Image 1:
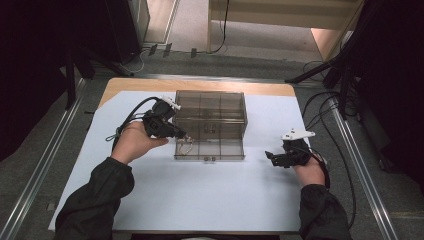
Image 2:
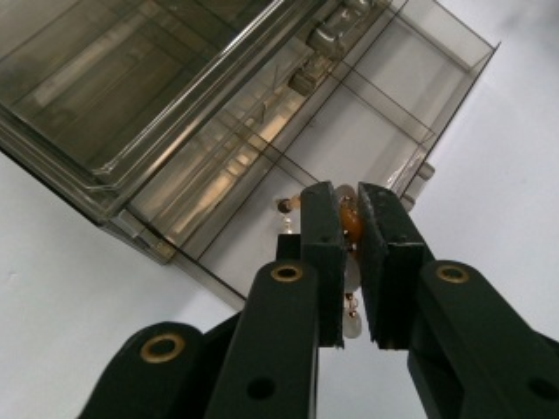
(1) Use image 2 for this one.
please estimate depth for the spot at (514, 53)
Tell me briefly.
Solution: 27.0 cm, roughly.
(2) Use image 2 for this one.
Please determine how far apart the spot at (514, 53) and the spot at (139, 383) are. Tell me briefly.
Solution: About 32.4 cm apart.
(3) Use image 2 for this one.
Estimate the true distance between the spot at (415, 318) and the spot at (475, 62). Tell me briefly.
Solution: ~24.9 cm
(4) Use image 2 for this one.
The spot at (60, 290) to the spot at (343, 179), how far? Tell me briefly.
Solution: Estimated: 16.0 cm.
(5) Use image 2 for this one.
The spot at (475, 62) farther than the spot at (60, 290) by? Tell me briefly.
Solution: Just about 6.7 cm.
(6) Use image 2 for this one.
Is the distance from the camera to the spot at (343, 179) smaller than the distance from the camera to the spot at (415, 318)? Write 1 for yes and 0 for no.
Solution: 0
